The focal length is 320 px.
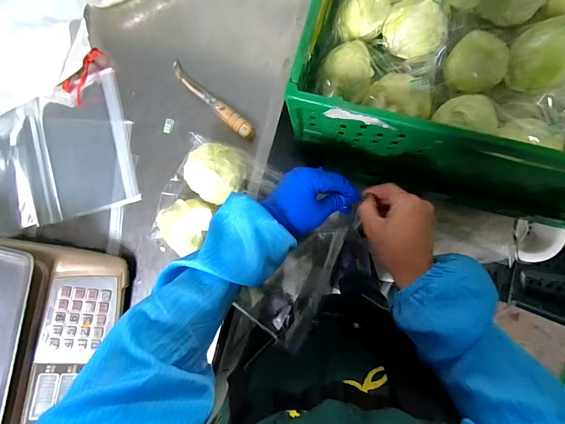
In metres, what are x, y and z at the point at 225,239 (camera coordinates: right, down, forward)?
(-0.064, 0.030, 0.352)

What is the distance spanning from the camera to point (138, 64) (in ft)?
1.938

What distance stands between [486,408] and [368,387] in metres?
0.101

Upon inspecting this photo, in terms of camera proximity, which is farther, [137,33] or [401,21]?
[137,33]

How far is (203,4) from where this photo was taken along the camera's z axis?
0.590m

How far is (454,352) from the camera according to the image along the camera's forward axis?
31.2cm

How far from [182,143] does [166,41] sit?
0.193 m

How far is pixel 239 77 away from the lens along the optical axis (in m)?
0.571

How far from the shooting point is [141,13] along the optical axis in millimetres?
604

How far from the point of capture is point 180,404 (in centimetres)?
29.7

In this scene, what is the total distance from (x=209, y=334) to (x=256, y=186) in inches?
9.63

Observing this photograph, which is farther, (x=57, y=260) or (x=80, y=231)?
(x=80, y=231)

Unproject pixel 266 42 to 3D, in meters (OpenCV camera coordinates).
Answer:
(-0.030, -0.302, 0.572)

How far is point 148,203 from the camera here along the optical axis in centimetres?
56.9

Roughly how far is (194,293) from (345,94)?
37.8 centimetres

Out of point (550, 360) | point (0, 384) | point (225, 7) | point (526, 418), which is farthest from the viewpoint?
point (550, 360)

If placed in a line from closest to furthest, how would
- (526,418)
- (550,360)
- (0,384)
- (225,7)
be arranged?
(526,418)
(0,384)
(225,7)
(550,360)

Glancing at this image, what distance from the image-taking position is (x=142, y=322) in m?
0.306

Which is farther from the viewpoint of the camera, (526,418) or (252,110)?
(252,110)

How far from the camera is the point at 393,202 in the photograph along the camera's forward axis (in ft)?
1.209

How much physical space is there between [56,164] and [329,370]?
59.7 cm

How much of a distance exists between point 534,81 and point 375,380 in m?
0.496

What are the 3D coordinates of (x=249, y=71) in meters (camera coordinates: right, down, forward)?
(-0.059, -0.250, 0.571)
